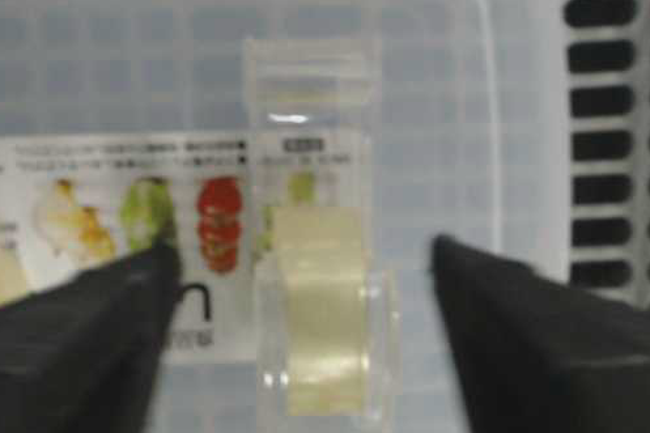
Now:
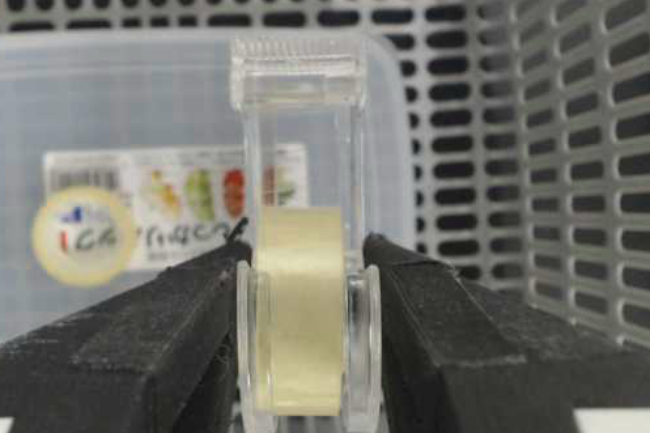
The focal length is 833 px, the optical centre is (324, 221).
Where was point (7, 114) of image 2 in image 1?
out of view
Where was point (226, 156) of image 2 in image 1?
[205, 151]
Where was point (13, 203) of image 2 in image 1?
out of view
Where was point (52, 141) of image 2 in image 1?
out of view
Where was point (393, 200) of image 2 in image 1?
[528, 242]
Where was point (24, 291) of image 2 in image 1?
out of view
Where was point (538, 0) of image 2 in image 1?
out of view
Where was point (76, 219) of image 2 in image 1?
out of view
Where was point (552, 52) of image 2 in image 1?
out of view
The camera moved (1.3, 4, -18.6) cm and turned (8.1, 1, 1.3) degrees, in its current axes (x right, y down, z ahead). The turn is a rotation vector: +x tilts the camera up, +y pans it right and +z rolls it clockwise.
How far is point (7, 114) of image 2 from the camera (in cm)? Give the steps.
Match in image 1: out of view, so can't triangulate
Depth ≈ 36.4 cm
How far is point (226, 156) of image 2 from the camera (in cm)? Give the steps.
Match in image 1: (205, 151)
Lens distortion: small
Corrected for the turn = (205, 151) rotated by (-8.1, -1, -1.3) degrees = (190, 272)
Disparity in y = 272 − 156 = 116 px
Pixels from centre = 272 − 221 = 51 px
Depth = (focal length × move down − pixels from centre × move ahead) ÷ disparity = (833 × 4 − 51 × (-18.6)) ÷ 116 = (3332 − (-948.6)) ÷ 116 = 4280.6 ÷ 116 = 36.9 cm
